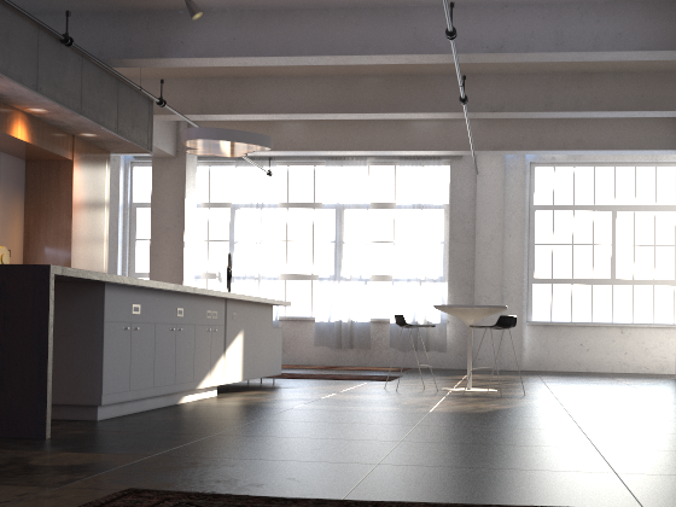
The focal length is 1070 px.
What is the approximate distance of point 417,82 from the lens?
13939mm

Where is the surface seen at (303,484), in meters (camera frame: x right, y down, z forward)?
(-0.14, 0.94, 4.29)

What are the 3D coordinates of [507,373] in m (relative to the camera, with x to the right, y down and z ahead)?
(2.77, 1.96, 17.31)

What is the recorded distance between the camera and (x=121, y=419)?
720 cm

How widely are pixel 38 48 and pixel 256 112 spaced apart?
471cm

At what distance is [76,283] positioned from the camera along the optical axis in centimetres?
708

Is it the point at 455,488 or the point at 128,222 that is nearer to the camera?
the point at 455,488

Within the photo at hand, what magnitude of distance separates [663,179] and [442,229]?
4.03 m

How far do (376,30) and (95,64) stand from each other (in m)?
2.90

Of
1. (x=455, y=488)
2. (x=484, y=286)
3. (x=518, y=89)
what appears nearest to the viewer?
(x=455, y=488)

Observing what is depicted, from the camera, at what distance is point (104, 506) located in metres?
3.58

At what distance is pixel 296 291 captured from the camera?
1982 cm

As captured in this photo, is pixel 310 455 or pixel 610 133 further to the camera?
pixel 610 133

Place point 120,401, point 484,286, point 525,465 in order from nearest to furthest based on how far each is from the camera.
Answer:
point 525,465 → point 120,401 → point 484,286

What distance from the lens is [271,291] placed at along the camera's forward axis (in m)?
19.7

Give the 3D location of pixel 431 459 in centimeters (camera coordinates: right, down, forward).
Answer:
(46, 102, 524)

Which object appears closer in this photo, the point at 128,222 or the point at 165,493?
the point at 165,493

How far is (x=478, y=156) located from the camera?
63.1 feet

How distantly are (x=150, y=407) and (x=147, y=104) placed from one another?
18.2 ft

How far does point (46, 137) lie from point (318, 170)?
916 cm

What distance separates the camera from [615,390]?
12.5 metres

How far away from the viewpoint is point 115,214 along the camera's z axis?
20109mm

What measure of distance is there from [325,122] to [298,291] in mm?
3951
